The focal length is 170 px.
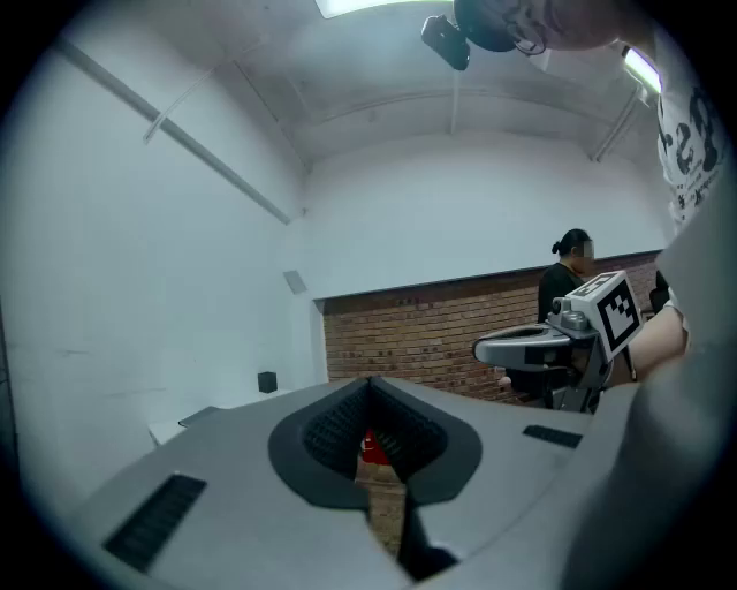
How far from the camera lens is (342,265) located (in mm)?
1565

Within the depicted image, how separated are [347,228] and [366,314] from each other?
84.5cm

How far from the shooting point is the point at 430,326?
1480 mm

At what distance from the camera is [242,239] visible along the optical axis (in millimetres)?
1048

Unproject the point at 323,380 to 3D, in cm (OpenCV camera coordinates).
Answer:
(-44.7, 82.8, 153.2)

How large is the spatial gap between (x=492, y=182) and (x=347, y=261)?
5.537 ft

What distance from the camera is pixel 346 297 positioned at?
1698 mm

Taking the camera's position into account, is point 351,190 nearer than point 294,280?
No

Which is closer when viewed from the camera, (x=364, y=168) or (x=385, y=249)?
(x=385, y=249)

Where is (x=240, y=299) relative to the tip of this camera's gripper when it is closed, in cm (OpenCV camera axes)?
(-86.4, -2.2, 88.4)

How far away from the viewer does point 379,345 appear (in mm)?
1554

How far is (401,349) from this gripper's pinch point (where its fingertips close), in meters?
1.490

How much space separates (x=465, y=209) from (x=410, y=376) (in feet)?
5.293

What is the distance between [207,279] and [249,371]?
636 millimetres

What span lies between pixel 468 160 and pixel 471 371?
214.7 cm

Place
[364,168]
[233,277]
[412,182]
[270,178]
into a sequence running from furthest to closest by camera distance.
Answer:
[364,168]
[412,182]
[270,178]
[233,277]

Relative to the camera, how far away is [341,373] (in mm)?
1589

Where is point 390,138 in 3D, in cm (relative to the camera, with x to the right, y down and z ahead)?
(25.6, -189.1, 169.1)

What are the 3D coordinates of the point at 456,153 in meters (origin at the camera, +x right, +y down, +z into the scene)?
(0.967, -1.569, 1.509)

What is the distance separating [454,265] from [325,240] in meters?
1.217

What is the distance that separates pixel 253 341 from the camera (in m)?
1.052

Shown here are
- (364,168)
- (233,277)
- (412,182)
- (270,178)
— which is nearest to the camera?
(233,277)

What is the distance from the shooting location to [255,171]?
41.91 inches

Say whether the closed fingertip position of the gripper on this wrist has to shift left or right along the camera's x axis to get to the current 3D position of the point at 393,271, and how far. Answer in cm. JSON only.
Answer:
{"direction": "right", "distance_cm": 19.1}

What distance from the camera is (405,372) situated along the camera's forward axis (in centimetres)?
146.1

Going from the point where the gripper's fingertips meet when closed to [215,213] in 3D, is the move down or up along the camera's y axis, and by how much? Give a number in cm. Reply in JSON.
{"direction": "up", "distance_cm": 56.3}

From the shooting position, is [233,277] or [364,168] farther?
[364,168]
